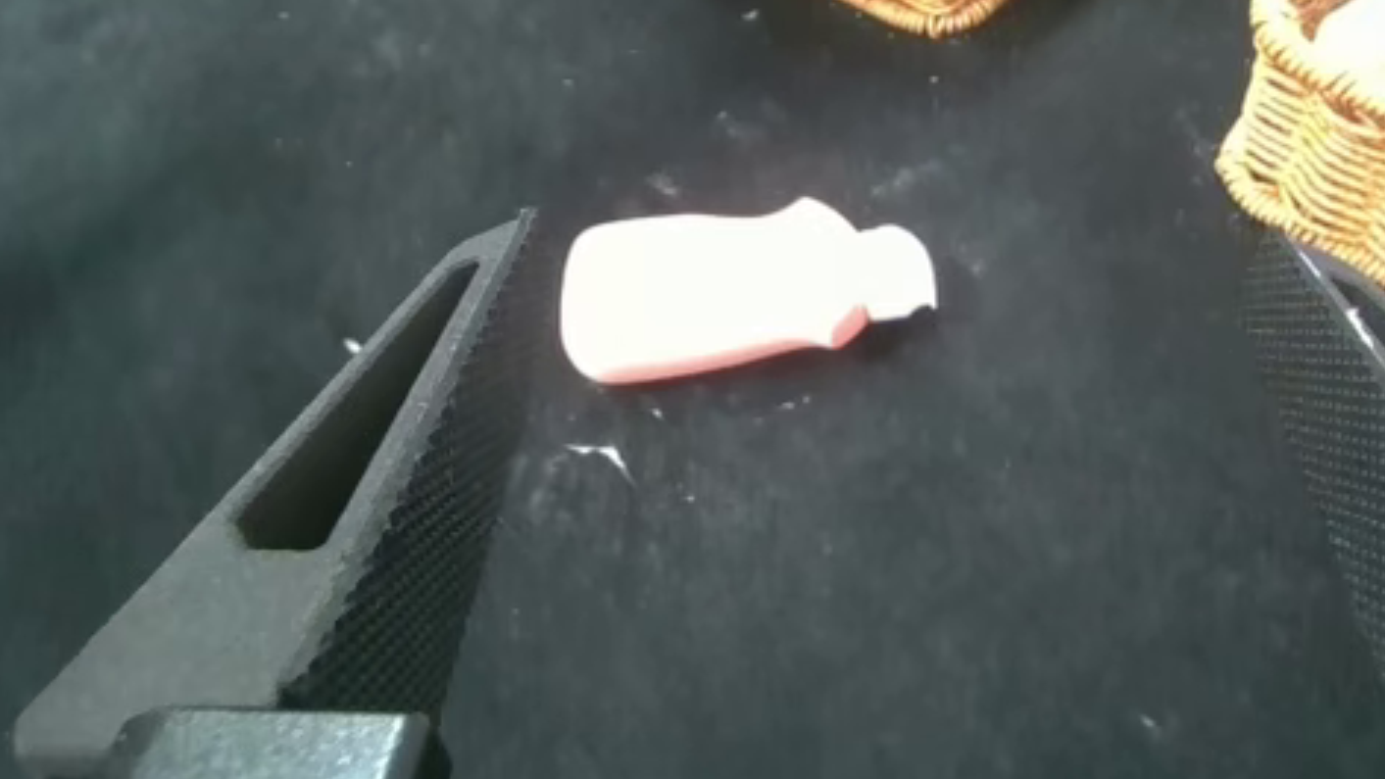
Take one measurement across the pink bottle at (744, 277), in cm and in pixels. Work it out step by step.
Real span: about 4.8 cm
Edge pixels: (737, 218), (755, 361)
Apparent span = sqrt((755 - 737)^2 + (361 - 218)^2) = 144 px
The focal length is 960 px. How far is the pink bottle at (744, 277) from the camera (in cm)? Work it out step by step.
Depth = focal length * real span / apparent span = 960 * 4.8 / 144 = 32.0 cm
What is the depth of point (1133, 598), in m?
0.249
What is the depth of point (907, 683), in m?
0.251
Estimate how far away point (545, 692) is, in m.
0.270
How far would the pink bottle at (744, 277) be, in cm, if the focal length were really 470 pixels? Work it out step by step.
Depth = focal length * real span / apparent span = 470 * 4.8 / 144 = 15.7 cm
